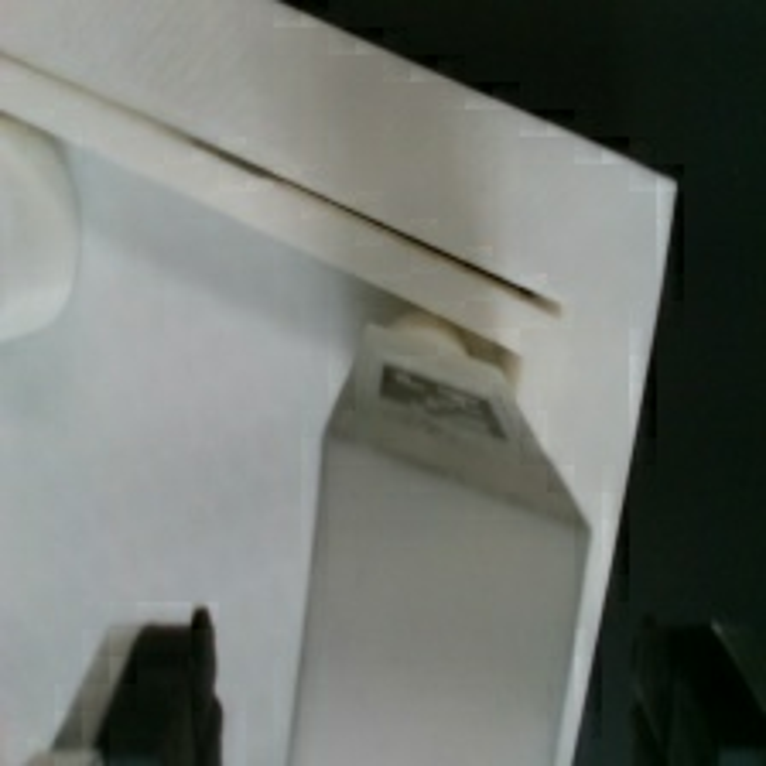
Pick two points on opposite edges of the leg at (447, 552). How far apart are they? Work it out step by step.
Physical size ~ 3.0 cm
Edges: (319, 538), (584, 567)
Size in pixels = sqrt((584 - 319)**2 + (567 - 538)**2) = 267 px
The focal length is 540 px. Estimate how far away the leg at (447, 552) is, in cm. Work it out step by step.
Distance = focal length * physical size / size in pixels = 540 * 3.0 / 267 = 6.1 cm
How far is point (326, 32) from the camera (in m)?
0.12
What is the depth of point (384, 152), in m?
0.12
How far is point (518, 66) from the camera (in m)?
0.14
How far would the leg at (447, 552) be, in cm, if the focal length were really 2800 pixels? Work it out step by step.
Distance = focal length * physical size / size in pixels = 2800 * 3.0 / 267 = 31.5 cm
